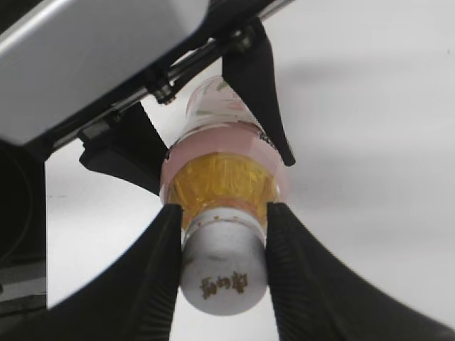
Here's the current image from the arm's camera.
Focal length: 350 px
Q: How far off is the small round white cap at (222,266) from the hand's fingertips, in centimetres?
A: 2.1 centimetres, roughly.
